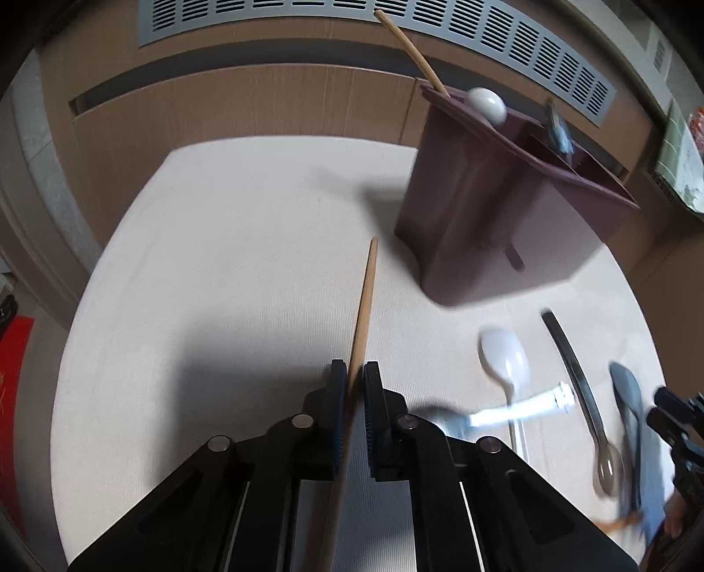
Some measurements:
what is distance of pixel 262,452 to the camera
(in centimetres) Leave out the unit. 6.3
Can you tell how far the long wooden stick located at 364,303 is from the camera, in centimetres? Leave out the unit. 15.0
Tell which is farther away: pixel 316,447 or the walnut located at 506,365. Not in the image.
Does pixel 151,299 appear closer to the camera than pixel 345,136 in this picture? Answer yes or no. Yes.
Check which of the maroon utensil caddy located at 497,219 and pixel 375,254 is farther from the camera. pixel 375,254
